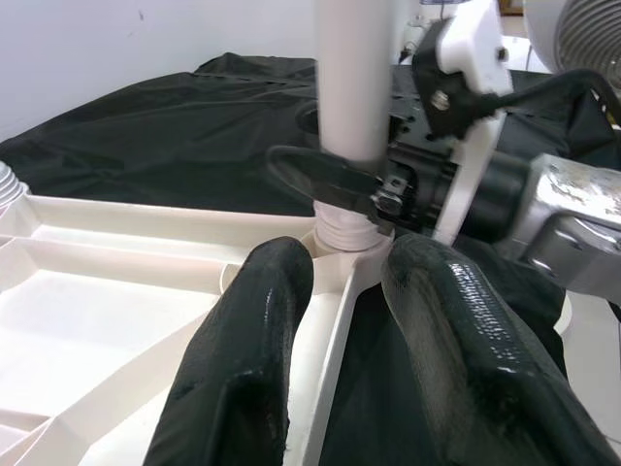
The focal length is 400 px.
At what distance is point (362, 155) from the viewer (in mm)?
196

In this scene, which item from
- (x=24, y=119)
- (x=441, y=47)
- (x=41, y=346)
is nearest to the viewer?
(x=441, y=47)

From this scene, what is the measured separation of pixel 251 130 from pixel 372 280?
321mm

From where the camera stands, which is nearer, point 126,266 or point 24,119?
point 126,266

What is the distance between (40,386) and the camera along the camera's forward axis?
22.4cm

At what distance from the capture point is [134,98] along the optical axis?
55.4cm

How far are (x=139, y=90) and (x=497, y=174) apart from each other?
537 mm

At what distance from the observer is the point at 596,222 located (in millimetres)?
160

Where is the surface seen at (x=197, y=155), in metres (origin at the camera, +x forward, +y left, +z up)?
(0.462, 0.138, 0.090)

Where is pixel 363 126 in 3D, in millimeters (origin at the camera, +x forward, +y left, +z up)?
(189, -24, 51)

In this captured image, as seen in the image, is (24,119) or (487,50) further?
(24,119)

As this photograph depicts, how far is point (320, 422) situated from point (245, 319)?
152 millimetres

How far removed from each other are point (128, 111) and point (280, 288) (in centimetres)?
56.4

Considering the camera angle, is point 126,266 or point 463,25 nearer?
point 463,25

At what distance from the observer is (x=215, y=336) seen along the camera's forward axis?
0.209 feet

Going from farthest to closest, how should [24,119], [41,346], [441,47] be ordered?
[24,119] → [41,346] → [441,47]

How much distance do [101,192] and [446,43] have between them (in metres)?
0.381

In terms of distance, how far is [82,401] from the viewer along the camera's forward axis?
0.194m

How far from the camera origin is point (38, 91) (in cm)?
44.7

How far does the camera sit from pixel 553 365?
60mm

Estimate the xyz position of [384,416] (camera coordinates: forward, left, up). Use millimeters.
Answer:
(212, -38, -101)

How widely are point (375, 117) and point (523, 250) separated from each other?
9.4 cm

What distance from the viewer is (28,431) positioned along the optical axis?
0.204 metres
